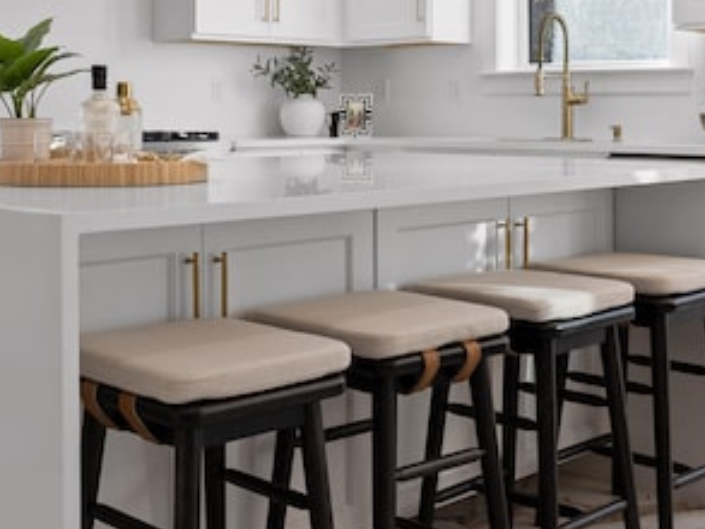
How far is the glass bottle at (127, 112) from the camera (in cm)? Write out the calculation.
Opposite edges: (127, 81), (130, 153)
Real size ≈ 15.5 cm
Size in the image = sqrt((130 - 127)^2 + (153 - 81)^2) = 72 px
Focal length ≈ 1230 px
Distance = focal length * real size / size in the image = 1230 * 15.5 / 72 = 264.8 cm
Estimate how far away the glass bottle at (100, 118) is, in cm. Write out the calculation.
Opposite edges: (100, 64), (100, 159)
Real size ≈ 18.8 cm
Size in the image = 159 - 64 = 95 px
Distance = focal length * real size / size in the image = 1230 * 18.8 / 95 = 243.4 cm
